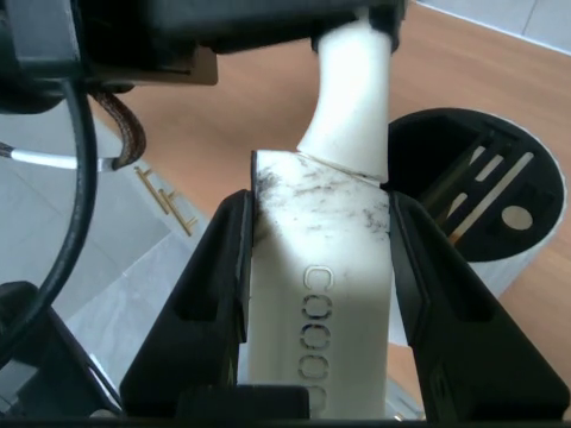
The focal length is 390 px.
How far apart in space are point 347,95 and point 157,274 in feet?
4.444

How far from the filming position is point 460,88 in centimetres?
59.0

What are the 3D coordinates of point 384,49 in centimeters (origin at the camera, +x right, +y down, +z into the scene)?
(3.7, -6.2, 14.5)

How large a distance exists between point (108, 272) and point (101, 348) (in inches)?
9.86

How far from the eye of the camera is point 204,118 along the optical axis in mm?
653

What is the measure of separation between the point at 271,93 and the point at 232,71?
0.107 m

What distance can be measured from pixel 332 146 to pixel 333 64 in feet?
0.102

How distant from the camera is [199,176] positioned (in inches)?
22.86

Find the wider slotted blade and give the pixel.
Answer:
[317,257]

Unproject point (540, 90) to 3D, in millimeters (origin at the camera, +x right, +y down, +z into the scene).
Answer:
(375, -181, 562)

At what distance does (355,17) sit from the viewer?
0.141 meters

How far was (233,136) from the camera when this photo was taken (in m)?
0.616

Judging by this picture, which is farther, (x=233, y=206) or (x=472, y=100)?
(x=472, y=100)

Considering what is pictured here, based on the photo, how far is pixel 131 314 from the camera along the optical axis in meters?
1.332

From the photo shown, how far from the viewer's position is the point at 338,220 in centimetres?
13.5

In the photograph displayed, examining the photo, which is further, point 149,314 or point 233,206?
point 149,314

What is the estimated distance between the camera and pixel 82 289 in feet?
4.188

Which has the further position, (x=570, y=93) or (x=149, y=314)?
(x=149, y=314)

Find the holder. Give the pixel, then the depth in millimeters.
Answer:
(488, 195), 269 millimeters
